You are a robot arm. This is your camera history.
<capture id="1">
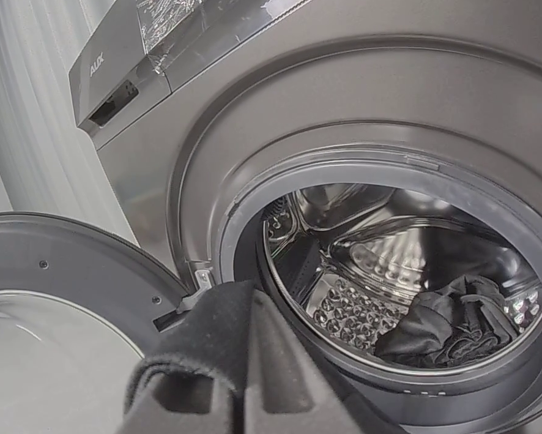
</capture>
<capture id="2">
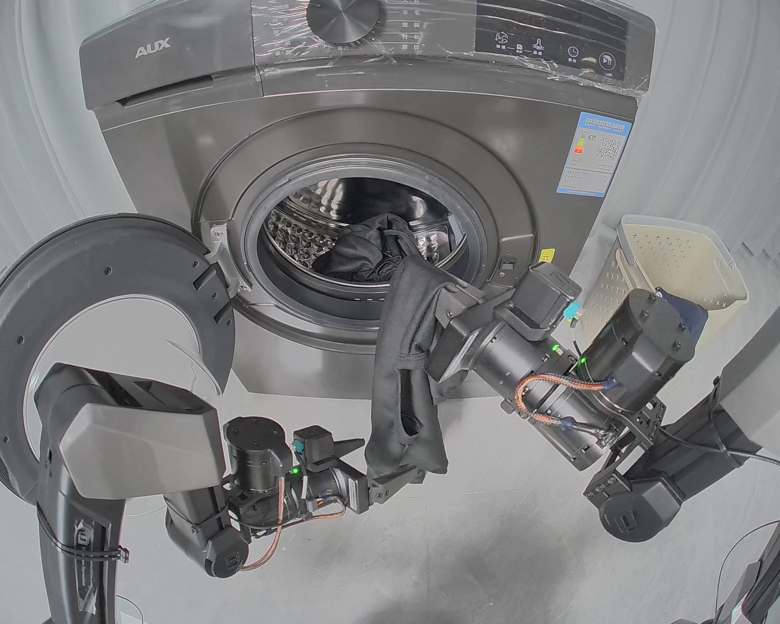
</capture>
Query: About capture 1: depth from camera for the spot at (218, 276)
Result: Approx. 35.0cm.
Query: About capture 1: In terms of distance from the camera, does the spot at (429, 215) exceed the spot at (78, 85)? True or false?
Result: True.
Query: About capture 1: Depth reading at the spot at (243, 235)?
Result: Approx. 30.6cm.
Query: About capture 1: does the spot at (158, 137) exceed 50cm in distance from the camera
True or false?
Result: False.
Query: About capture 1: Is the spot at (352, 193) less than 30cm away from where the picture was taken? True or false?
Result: False.
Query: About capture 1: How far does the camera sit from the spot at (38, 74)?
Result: Approx. 140.1cm.
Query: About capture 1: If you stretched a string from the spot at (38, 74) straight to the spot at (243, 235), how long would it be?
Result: Approx. 187.7cm.
